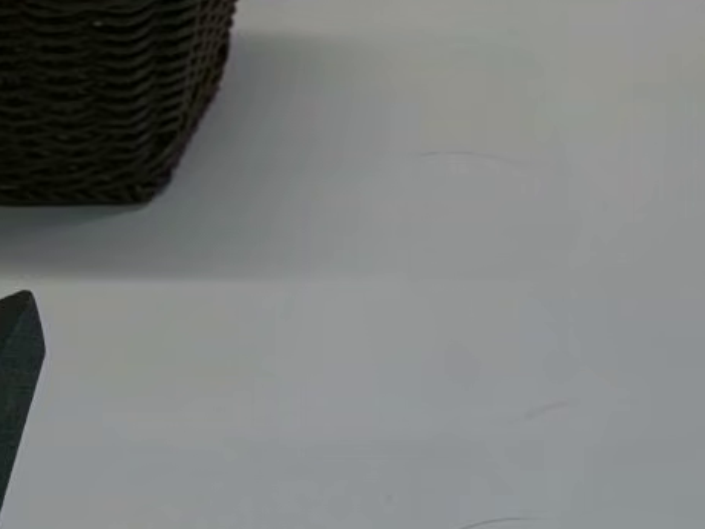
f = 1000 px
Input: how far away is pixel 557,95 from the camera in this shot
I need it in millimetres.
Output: It's about 524 millimetres away.
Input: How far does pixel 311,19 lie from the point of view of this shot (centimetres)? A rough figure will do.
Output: I'd say 60 centimetres.
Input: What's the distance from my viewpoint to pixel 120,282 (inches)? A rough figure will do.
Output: Roughly 14 inches from the viewpoint.
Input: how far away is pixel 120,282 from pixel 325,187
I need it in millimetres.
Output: Straight line: 107 millimetres.
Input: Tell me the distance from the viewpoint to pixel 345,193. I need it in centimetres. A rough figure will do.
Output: It's 43 centimetres away.
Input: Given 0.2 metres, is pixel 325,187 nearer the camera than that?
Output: no
